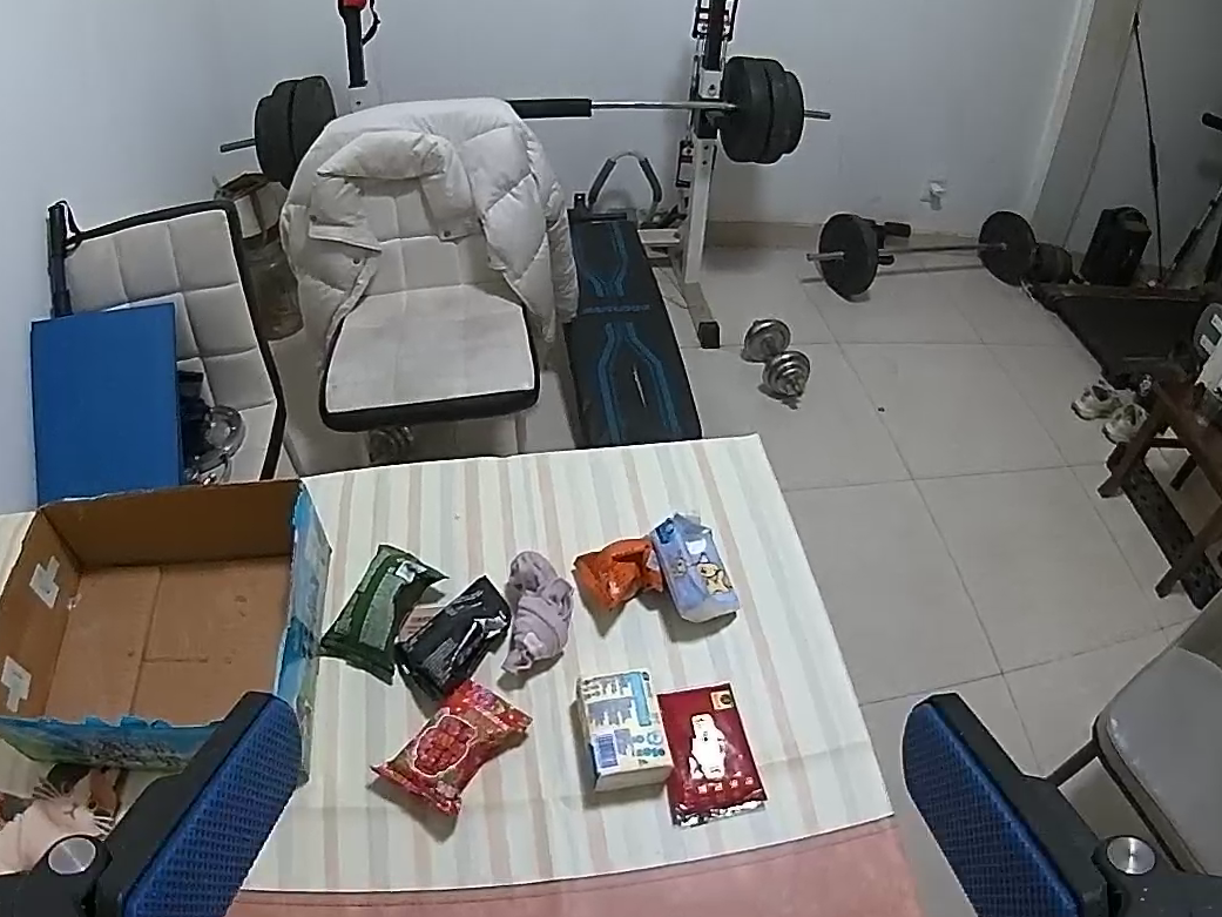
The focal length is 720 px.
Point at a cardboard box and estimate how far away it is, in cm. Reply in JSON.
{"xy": [140, 613], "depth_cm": 63.0}
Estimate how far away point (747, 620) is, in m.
0.656
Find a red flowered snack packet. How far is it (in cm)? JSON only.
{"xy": [473, 723], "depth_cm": 55.5}
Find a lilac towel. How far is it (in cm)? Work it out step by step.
Pixel: (545, 597)
Opposite edges: (536, 662), (542, 556)
Span in pixels = √((542 − 536)² + (662 − 556)²) = 106 px
Actual span ≈ 9.6 cm
Distance from the camera = focal length × actual span ÷ span in pixels = 720 × 9.6 ÷ 106 = 65.2 cm
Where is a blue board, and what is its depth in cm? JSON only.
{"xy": [108, 432], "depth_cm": 103.3}
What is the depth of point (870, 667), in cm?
135.0
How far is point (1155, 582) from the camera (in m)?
1.456
